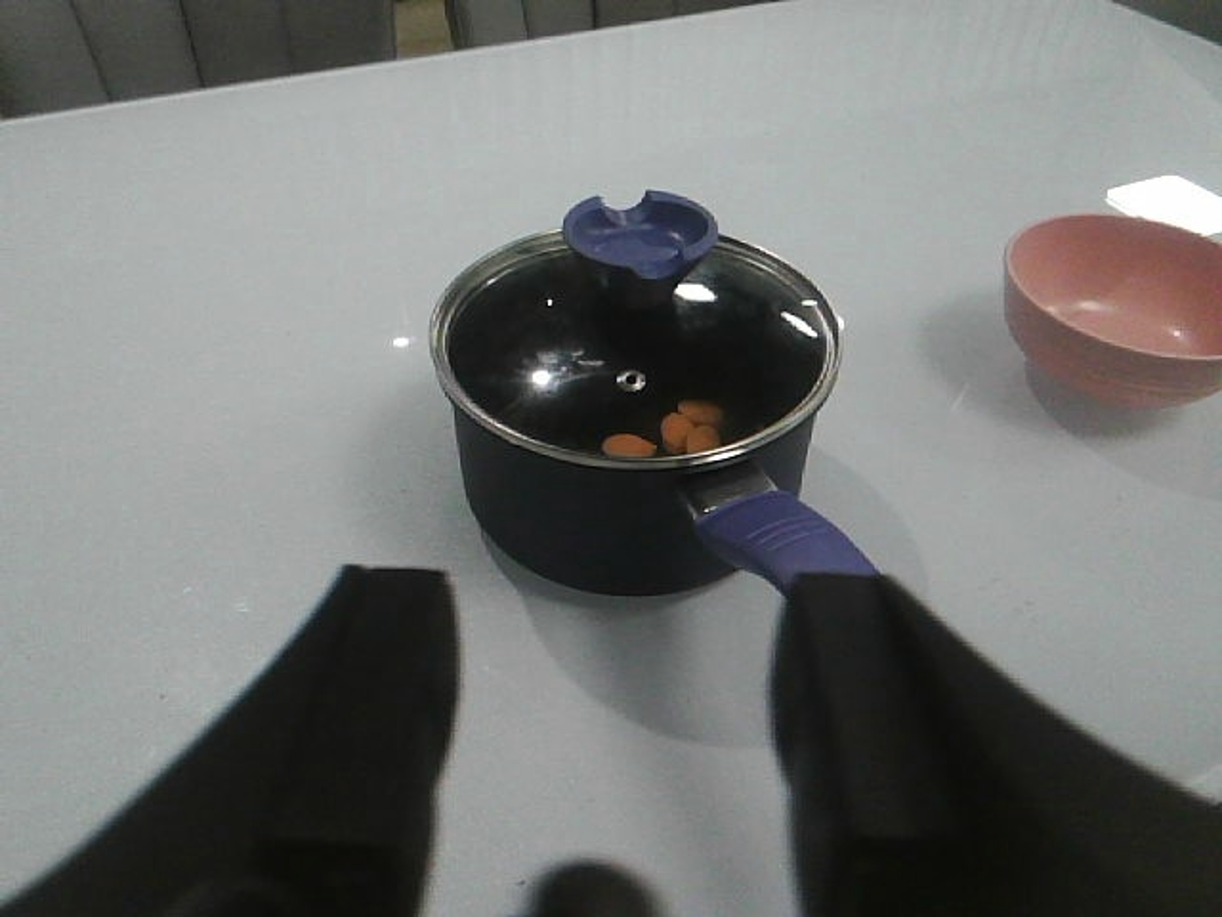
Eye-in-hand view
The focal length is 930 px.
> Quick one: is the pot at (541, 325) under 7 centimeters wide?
no
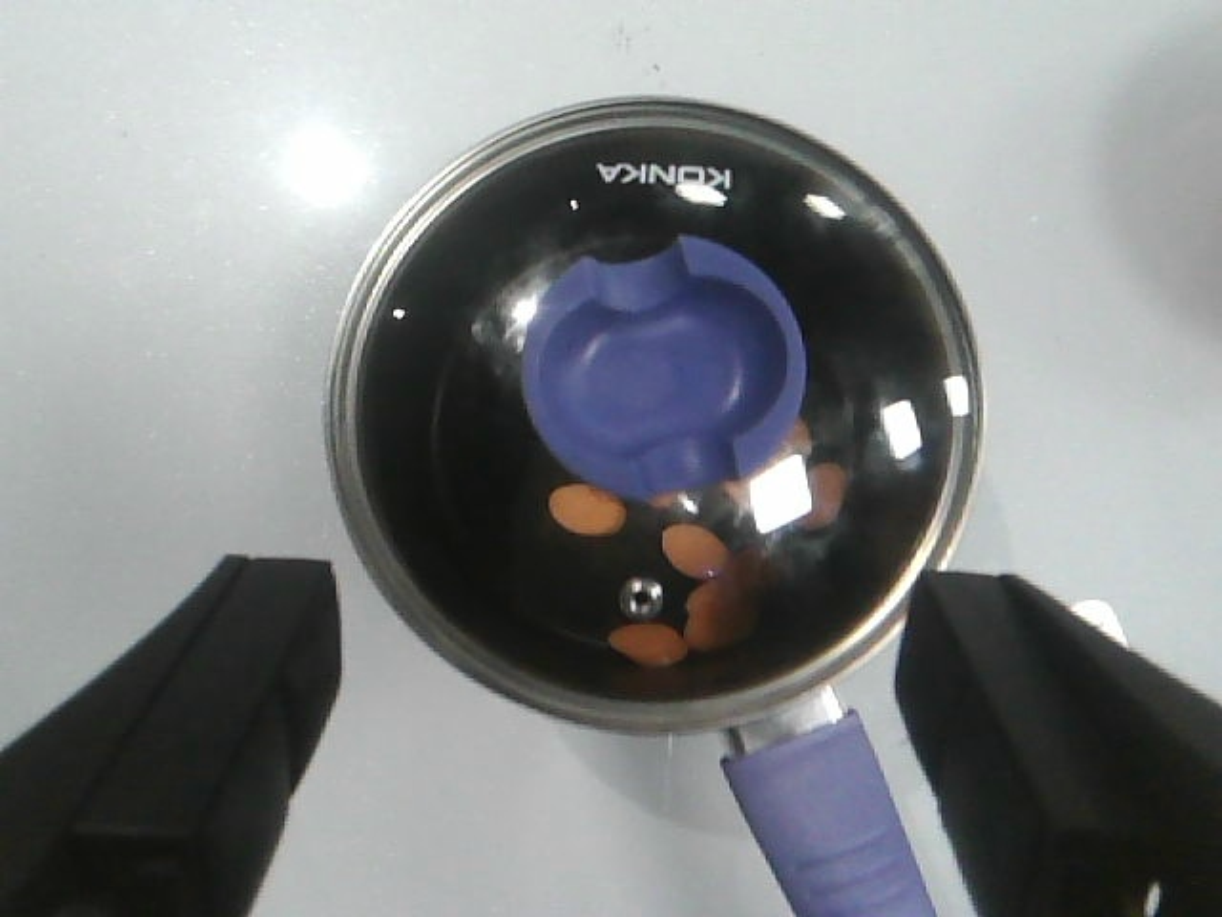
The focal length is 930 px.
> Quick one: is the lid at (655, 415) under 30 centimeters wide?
yes
